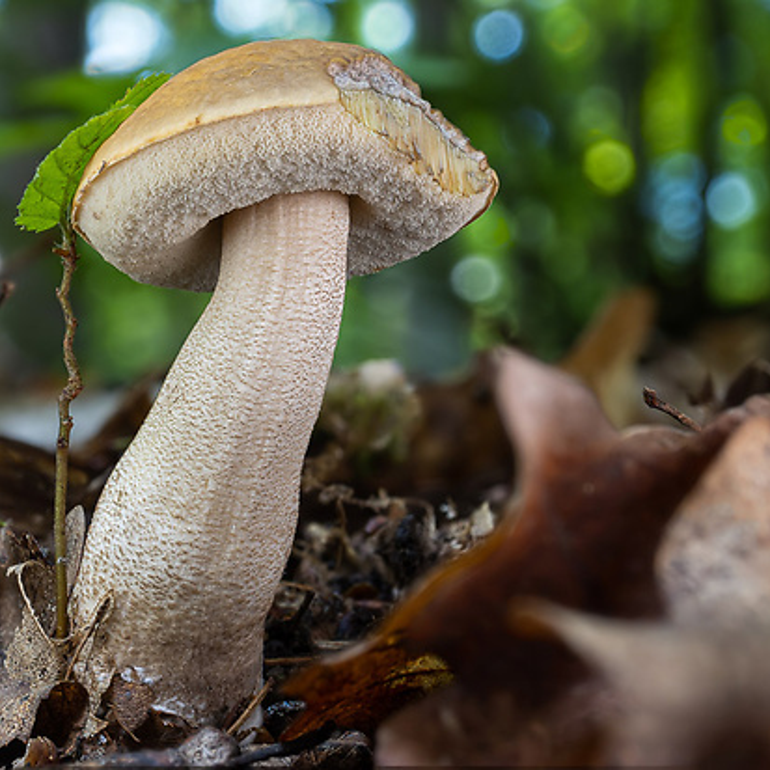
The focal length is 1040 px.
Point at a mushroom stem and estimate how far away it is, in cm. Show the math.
Position in the image: (220, 468)
Opposite edges: (157, 707), (306, 192)
Size in pixels = √((306 − 157)² + (707 − 192)²) = 536 px
True size ≈ 10.1 cm
Distance = focal length × true size ÷ size in pixels = 1040 × 10.1 ÷ 536 = 19.6 cm
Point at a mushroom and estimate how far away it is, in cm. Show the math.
Position in the image: (263, 338)
Opposite edges: (157, 707), (325, 47)
Size in pixels = √((325 − 157)² + (707 − 47)²) = 681 px
True size ≈ 12.8 cm
Distance = focal length × true size ÷ size in pixels = 1040 × 12.8 ÷ 681 = 19.5 cm
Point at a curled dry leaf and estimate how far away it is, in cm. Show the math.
Position in the image: (536, 547)
Opposite edges: (301, 733), (722, 427)
Size in pixels = √((722 − 301)² + (733 − 427)²) = 520 px
True size ≈ 6.9 cm
Distance = focal length × true size ÷ size in pixels = 1040 × 6.9 ÷ 520 = 13.8 cm
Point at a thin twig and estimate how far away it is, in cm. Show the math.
Position in the image: (66, 424)
Opposite edges: (58, 636), (69, 230)
Size in pixels = √((69 − 58)² + (636 − 230)²) = 406 px
True size ≈ 7.5 cm
Distance = focal length × true size ÷ size in pixels = 1040 × 7.5 ÷ 406 = 19.2 cm
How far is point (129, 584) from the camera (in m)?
0.195
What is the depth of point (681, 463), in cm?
14.3
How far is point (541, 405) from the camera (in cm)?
13.5
